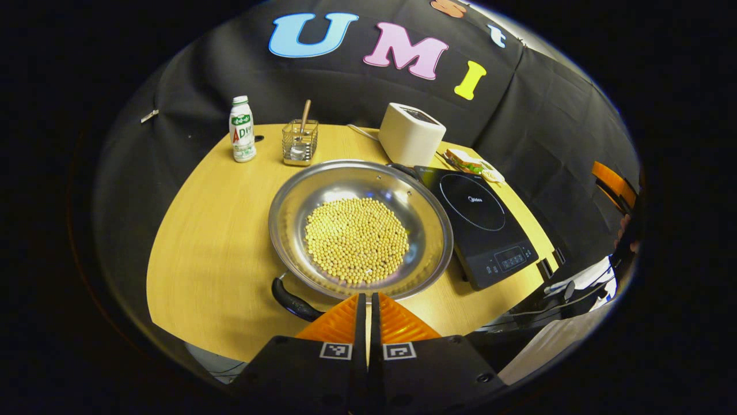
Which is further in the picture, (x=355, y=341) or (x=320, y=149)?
(x=320, y=149)

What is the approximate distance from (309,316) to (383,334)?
0.110m

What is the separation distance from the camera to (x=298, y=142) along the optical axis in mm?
380

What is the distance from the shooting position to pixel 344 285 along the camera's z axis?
22.7 centimetres

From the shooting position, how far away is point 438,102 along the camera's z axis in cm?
70.7

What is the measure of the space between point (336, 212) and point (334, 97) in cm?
62.5

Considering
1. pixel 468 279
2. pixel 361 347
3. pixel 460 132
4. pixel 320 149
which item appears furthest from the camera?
pixel 460 132

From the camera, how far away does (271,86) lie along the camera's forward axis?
19.45 inches

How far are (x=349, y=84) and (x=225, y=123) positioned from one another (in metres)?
0.553

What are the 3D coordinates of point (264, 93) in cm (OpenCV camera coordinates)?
(-41.3, -53.5, 50.3)

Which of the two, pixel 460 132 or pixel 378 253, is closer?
pixel 378 253

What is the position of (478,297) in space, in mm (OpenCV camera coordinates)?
(206, 183, 264)

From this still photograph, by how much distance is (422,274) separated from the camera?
23.5 cm

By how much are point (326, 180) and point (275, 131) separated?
428 millimetres

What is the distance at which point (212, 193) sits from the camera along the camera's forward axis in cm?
29.4

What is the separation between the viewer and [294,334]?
0.175 meters

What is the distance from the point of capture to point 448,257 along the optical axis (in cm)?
23.5

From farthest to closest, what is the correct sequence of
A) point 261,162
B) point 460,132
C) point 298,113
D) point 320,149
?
point 460,132 → point 298,113 → point 320,149 → point 261,162

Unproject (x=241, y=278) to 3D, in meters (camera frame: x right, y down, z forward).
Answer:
(-0.187, 0.113, 0.208)

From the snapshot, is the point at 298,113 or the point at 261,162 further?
the point at 298,113

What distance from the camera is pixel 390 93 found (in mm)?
651

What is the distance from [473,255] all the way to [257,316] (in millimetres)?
350

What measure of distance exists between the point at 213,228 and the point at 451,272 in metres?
0.442
